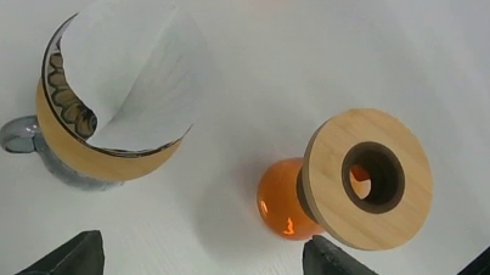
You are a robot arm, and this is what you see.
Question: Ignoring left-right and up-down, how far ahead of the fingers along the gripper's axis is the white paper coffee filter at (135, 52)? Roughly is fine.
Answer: It's 22 cm.

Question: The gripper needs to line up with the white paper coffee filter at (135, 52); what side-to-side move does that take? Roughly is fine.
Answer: 5 cm left, roughly.

